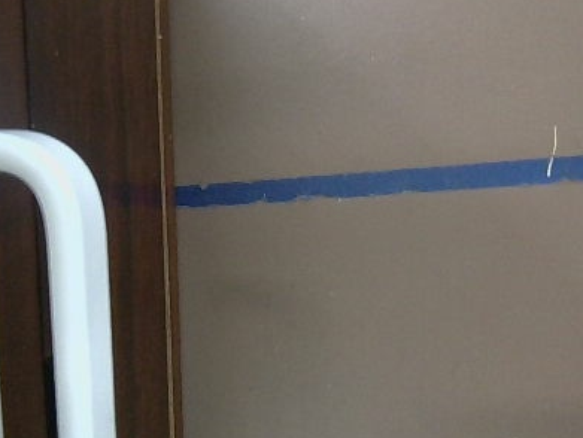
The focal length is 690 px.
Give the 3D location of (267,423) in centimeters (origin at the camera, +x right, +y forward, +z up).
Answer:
(-1.1, 30.3, -9.0)

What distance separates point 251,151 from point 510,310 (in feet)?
0.40

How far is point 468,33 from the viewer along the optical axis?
27.0 cm

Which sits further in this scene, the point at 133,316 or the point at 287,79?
the point at 287,79

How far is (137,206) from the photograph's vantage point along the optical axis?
0.26 metres

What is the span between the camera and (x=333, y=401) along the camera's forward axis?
0.977 feet

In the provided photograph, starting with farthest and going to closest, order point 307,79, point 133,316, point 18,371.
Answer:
point 307,79 → point 133,316 → point 18,371

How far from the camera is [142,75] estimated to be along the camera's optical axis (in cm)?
25.8

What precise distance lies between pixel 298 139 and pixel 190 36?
0.06 metres

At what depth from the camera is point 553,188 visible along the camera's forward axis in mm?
274

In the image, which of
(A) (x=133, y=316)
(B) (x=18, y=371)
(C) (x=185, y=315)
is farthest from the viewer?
(C) (x=185, y=315)

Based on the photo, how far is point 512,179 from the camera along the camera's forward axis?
0.903 feet

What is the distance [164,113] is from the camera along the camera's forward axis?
0.917ft

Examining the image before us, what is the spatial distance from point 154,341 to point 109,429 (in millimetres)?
135

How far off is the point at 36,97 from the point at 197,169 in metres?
0.12

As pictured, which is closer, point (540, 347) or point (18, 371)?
point (18, 371)

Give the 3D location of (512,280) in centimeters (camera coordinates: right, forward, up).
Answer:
(8.7, 28.1, -2.4)

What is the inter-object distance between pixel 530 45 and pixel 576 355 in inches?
4.80

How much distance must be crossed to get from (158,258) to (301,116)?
0.270 feet

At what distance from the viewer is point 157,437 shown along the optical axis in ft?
0.92

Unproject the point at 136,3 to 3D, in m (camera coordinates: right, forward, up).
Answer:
(-0.057, 0.250, 0.080)

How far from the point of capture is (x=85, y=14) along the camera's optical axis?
20.9 centimetres
